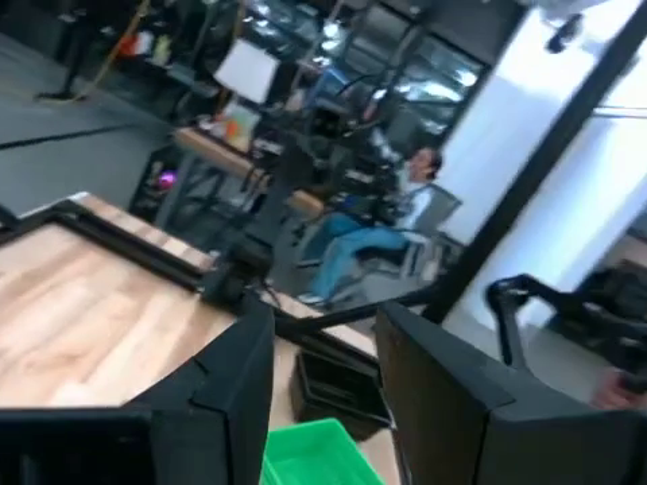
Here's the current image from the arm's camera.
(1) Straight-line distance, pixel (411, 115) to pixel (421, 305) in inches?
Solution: Roughly 170.0 inches.
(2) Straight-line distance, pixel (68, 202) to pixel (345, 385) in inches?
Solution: Roughly 25.8 inches.
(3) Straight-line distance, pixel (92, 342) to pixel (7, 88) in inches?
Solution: Roughly 177.3 inches.
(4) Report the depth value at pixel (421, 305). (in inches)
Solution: Roughly 33.9 inches.
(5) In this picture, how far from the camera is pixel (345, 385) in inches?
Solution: Roughly 30.4 inches.
